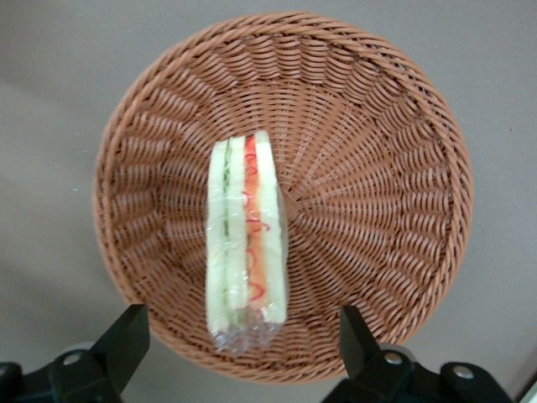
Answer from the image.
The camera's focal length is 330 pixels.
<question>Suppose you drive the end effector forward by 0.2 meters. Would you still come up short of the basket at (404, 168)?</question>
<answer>No</answer>
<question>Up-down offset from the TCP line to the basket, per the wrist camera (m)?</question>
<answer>up by 0.064</answer>
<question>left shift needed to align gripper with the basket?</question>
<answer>No</answer>
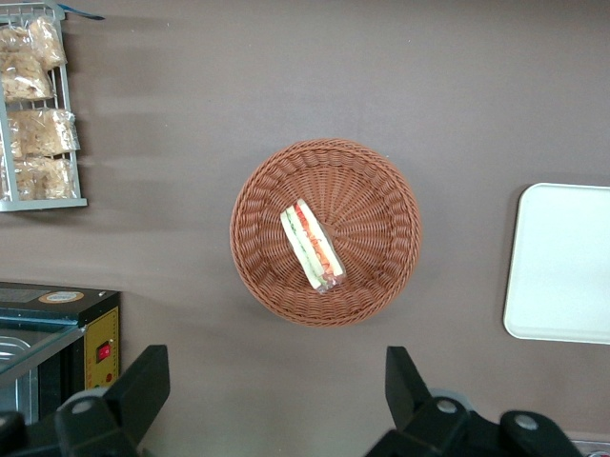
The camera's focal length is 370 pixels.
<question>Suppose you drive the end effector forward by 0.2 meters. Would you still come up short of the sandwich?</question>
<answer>Yes</answer>
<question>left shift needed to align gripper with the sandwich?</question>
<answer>No</answer>
